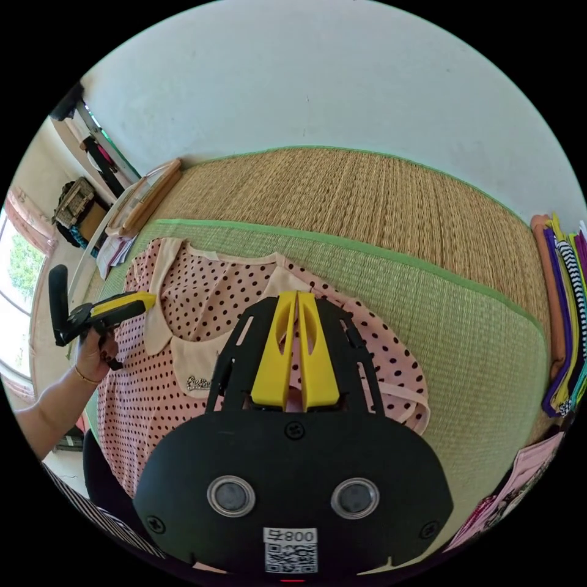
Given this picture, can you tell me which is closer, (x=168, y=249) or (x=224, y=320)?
(x=224, y=320)

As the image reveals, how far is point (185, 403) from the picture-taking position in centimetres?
17.2

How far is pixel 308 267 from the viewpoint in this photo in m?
0.201

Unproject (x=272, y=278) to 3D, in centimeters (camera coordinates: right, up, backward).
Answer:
(-2.6, 2.2, -19.5)

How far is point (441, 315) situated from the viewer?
148 mm

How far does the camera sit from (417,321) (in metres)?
0.153

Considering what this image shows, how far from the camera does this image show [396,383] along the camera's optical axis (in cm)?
13.2

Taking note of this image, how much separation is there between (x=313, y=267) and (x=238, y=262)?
104mm

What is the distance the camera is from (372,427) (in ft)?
0.142

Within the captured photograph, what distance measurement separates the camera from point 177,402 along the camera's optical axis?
175 millimetres

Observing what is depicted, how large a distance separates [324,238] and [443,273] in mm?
158

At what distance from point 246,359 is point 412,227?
24.9 centimetres

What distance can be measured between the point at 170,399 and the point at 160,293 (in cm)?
17.0

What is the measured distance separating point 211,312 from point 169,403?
15.3 cm

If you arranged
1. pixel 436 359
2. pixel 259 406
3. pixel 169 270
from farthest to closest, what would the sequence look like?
pixel 169 270 > pixel 436 359 > pixel 259 406

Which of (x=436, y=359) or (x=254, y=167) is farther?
(x=254, y=167)

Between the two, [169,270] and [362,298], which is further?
[169,270]

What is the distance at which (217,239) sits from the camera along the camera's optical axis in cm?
25.2

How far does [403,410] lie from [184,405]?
10.09 inches

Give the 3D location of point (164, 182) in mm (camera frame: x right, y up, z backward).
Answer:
(-413, 363, -368)

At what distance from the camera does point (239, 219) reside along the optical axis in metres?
0.259

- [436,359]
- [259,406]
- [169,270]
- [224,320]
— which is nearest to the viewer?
[259,406]

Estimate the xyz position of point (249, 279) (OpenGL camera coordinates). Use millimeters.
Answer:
(-57, 23, -210)
